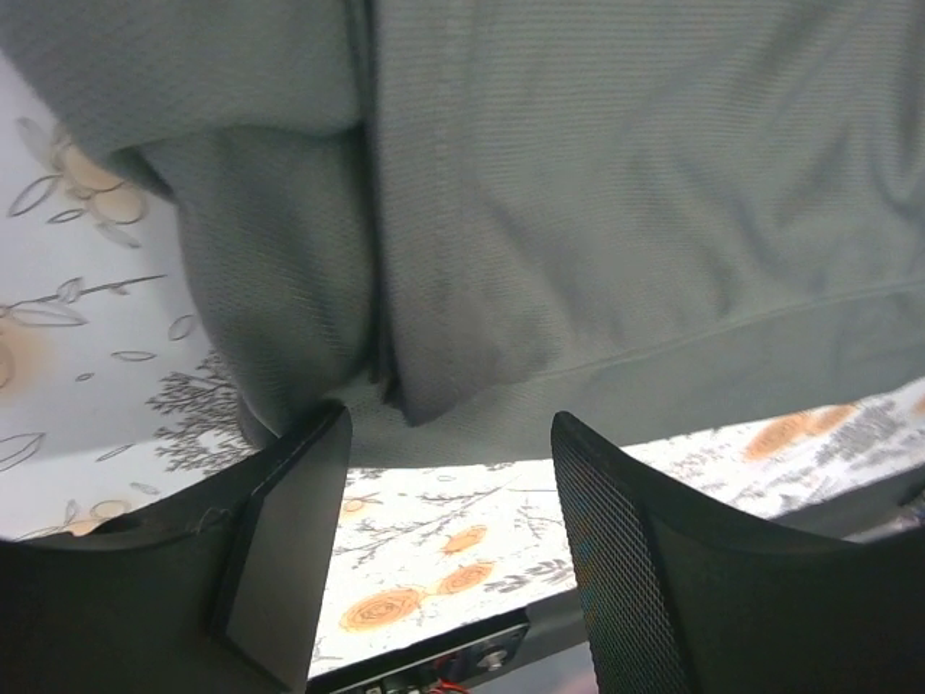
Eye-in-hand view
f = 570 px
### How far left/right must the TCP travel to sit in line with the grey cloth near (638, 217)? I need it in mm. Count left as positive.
-50

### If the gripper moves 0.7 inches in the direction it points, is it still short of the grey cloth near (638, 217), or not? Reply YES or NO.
YES

